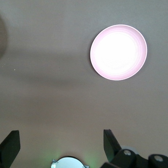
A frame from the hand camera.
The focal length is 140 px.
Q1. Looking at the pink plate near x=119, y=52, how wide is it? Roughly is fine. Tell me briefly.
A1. The pink plate near x=119, y=52: about 19cm.

